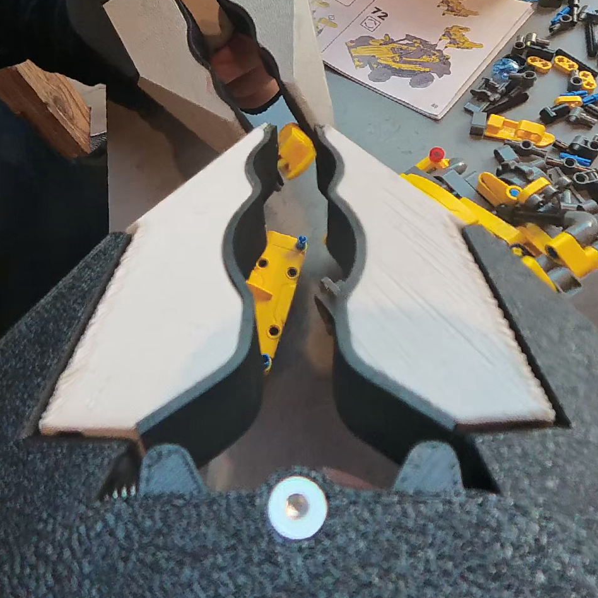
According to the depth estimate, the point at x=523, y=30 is 0.322 m from the camera.
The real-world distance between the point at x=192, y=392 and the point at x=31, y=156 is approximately 0.324 m.
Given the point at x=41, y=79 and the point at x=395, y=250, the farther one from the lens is the point at x=41, y=79.
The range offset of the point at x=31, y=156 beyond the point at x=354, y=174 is 0.219 m.
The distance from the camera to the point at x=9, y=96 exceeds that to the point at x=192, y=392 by 0.919 m.
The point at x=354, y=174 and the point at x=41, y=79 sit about 1.178 m from each other.
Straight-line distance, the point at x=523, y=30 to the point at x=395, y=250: 0.324 m.
